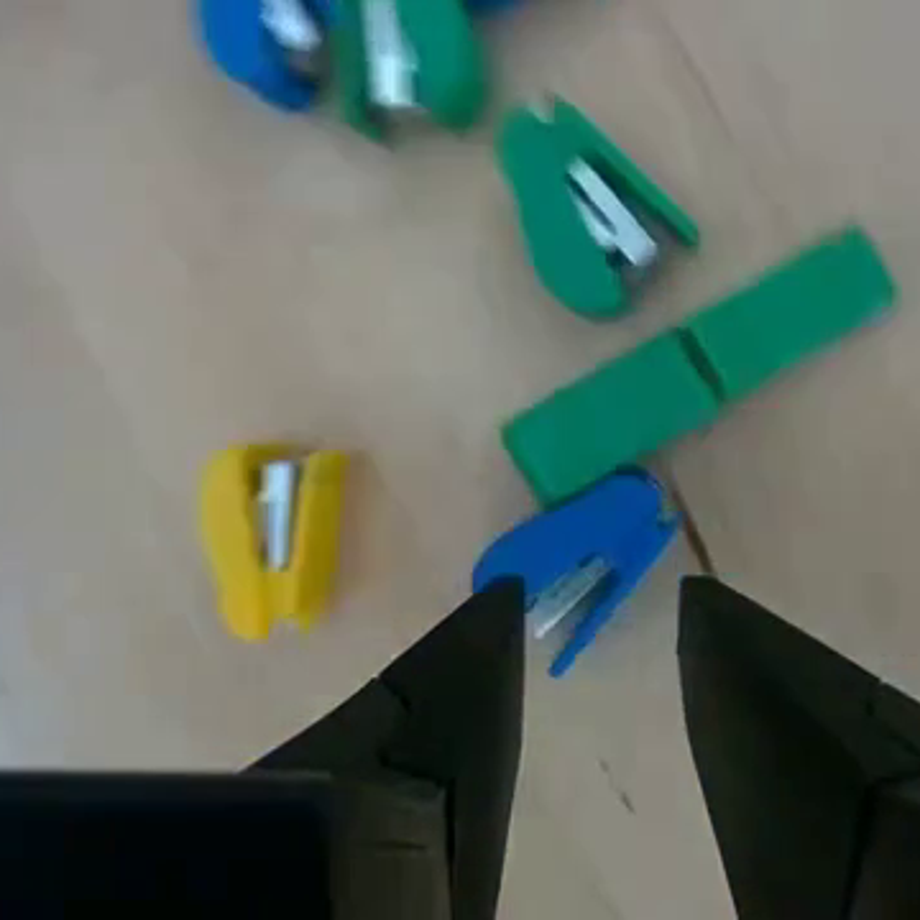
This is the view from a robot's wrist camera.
Treating the image as a 2D array with row 0 at the bottom, is the blue stapler remover in a higher-numbered row than the long green stapler? No.
Which way, right or left, should the long green stapler be pushed, as seen from the camera, to bring it to the middle of the picture? Left.
